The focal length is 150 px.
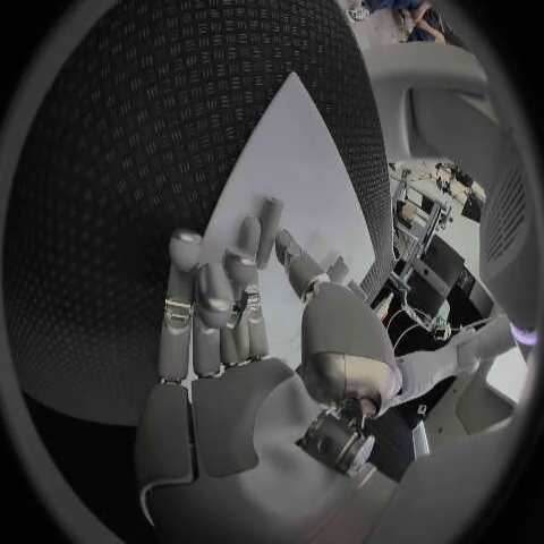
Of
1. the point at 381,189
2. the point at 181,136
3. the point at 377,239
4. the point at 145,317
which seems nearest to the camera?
the point at 181,136

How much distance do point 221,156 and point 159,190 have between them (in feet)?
0.151

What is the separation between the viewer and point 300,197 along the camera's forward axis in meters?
0.133

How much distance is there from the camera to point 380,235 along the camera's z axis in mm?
288

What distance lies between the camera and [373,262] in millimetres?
344

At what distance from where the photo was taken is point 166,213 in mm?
89

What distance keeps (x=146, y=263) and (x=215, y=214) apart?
64 mm

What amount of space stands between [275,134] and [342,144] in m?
0.083

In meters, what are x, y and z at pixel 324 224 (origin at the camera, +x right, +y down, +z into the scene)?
(0.065, -0.043, 0.165)

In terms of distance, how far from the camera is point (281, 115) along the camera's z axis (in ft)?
0.290

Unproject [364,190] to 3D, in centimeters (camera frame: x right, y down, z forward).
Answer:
(13.8, -9.3, 18.1)

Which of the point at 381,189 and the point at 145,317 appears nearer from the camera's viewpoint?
the point at 145,317

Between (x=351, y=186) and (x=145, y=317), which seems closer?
(x=145, y=317)

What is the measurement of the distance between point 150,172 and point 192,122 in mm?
37

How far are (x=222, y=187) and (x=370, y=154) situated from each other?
19.1 cm

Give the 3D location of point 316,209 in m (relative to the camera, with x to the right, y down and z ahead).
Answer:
(0.051, -0.052, 0.148)

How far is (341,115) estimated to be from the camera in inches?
4.27

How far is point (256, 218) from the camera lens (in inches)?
4.66

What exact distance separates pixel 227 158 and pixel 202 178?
2.1 centimetres

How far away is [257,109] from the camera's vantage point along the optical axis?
83mm

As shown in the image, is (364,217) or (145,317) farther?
(364,217)

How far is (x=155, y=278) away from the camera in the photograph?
0.345 ft

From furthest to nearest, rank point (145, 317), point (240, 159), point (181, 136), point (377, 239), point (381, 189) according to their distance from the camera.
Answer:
point (377, 239), point (381, 189), point (145, 317), point (240, 159), point (181, 136)
